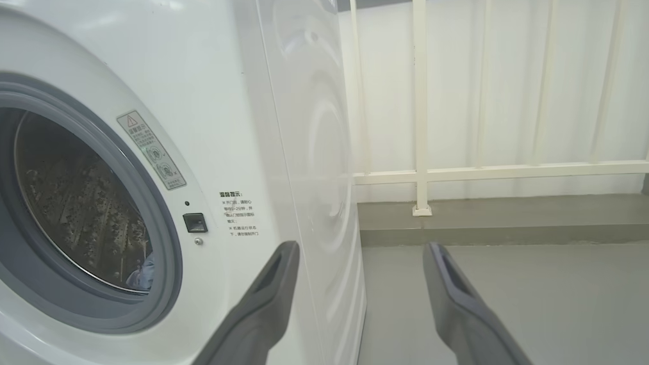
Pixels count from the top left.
Question: Tell me how far into the scene the spot at pixel (604, 187) sits, measured from the camera.
Answer: Around 99.1 centimeters

Question: i need the depth for the white railing at (519, 168)
Answer: Around 94.9 centimeters

Question: Has the spot at pixel (361, 202) got more than 300 centimeters of space between it and the camera?
Answer: No

Question: Depth order question: does the spot at pixel (70, 72) come after the spot at pixel (46, 276) going away from the camera?
Answer: No

Question: Which is at less depth: the spot at pixel (509, 169) or the spot at pixel (245, 7)?
Answer: The spot at pixel (245, 7)

Question: How far do you reckon the white railing at (519, 168) is from the spot at pixel (361, 202)?
Answer: Around 56.3 centimeters

